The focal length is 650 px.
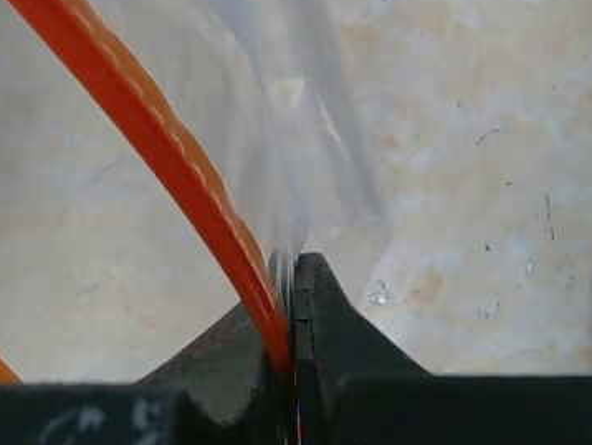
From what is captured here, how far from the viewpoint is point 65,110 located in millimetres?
296

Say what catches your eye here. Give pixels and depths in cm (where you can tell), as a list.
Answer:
- pale speckled worktop [529, 108]: 33.5 cm
- zipper [83, 58]

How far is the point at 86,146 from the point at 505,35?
217mm

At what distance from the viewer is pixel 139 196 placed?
30.4 centimetres

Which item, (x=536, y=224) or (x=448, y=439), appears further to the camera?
(x=536, y=224)

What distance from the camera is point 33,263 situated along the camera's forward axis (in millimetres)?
299

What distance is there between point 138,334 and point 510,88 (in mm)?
224

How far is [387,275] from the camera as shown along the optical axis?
32.7 cm

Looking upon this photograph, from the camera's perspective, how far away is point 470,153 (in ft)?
1.085

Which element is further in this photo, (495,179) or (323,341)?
(495,179)

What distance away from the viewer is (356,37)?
317 millimetres

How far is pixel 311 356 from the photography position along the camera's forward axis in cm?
9.0

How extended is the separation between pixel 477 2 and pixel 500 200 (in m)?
0.104

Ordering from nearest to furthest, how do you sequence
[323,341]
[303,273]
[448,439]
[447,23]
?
[448,439], [323,341], [303,273], [447,23]

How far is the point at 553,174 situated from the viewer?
0.340 meters

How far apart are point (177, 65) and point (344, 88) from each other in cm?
8.1

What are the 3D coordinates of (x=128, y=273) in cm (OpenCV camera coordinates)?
(-7.8, 2.3, 30.6)

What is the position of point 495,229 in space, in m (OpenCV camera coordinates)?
(0.104, 0.003, 0.336)
